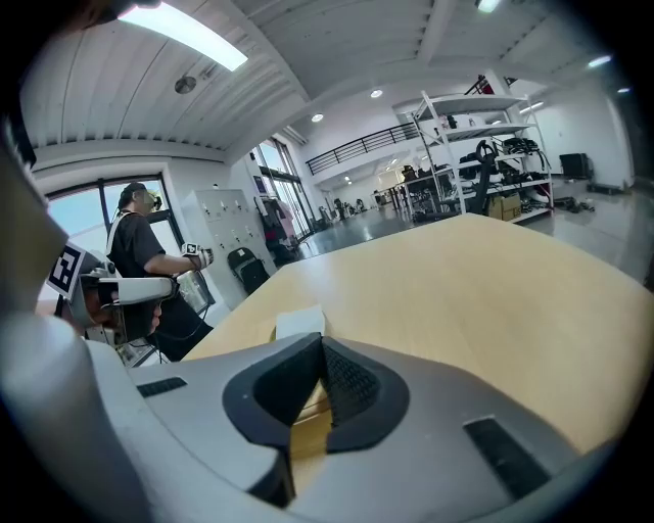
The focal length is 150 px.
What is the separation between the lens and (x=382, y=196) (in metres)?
4.425

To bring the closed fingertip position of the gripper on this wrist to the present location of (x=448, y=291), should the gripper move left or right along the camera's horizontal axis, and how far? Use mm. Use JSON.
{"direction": "right", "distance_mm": 231}

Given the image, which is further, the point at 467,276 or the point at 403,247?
the point at 403,247

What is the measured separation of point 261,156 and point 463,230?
472.5 centimetres

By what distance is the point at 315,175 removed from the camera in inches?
181.40

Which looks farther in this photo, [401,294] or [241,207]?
[241,207]

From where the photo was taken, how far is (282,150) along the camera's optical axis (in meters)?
4.233

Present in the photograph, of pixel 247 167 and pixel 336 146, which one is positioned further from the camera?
pixel 336 146

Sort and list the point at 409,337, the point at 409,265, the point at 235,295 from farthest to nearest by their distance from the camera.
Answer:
1. the point at 235,295
2. the point at 409,265
3. the point at 409,337

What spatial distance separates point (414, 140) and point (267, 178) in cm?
471.3

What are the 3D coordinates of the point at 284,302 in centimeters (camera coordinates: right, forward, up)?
(-12.2, 44.8, -12.8)

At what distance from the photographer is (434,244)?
42.3cm

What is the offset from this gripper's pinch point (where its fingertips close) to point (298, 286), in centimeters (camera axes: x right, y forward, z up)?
(-8.4, 42.0, -3.8)

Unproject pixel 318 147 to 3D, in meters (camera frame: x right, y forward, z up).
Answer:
(-0.220, 4.387, 3.682)

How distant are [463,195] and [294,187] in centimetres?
421.3

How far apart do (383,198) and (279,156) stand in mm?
3553

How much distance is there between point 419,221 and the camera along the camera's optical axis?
2278mm

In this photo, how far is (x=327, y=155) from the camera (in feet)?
14.315

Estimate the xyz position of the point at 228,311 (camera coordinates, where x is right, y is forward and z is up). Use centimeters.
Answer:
(-137.9, 194.2, -72.4)

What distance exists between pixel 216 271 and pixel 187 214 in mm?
825

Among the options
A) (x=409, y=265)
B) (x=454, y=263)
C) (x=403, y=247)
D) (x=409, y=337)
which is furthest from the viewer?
(x=403, y=247)

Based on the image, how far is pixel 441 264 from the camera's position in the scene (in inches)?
12.61

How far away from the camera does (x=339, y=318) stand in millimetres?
300

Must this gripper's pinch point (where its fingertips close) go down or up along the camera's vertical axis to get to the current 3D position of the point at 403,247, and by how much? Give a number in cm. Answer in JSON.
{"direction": "up", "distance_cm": 9.7}

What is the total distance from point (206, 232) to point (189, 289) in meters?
0.957

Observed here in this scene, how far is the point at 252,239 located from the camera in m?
2.144

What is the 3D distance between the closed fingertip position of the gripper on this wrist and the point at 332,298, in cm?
27.8
